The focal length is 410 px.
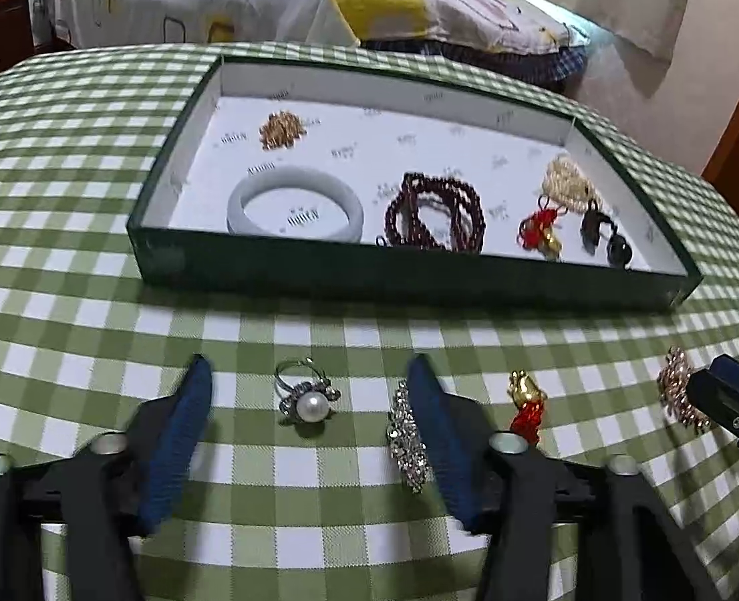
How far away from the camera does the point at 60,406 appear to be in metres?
0.116

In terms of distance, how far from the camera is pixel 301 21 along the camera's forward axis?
0.454 meters

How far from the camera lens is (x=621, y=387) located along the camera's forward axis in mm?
183

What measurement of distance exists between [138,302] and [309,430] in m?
0.089

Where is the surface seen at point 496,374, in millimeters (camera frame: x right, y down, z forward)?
(56, 33, 173)

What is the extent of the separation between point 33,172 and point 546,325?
31.6 cm

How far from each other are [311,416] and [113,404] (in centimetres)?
7.2

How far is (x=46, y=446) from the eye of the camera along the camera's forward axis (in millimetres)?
105

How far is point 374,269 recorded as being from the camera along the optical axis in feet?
0.535

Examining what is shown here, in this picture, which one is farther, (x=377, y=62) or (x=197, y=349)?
(x=377, y=62)

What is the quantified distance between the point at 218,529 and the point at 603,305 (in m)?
0.217

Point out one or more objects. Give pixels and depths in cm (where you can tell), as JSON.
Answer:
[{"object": "crystal brooch", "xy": [408, 442], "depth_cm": 13.9}, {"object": "pearl ring", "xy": [308, 402]}, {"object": "dark green tray", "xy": [378, 268], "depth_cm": 16.3}]

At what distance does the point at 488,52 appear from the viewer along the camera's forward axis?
2.558ft

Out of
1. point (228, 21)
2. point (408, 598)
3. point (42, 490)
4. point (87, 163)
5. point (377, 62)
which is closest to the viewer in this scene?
point (42, 490)

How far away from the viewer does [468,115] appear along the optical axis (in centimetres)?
32.5

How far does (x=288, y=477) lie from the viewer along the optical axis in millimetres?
127

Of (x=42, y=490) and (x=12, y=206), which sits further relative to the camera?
(x=12, y=206)

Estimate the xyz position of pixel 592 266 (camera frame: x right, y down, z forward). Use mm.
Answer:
(108, -14, 177)
